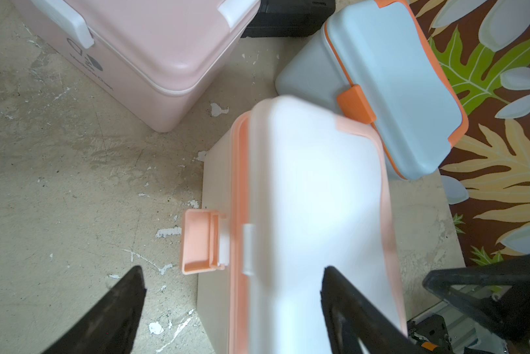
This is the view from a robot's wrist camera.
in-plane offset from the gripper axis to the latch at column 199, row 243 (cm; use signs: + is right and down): (-2.6, 4.4)
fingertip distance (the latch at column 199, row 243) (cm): 7.9
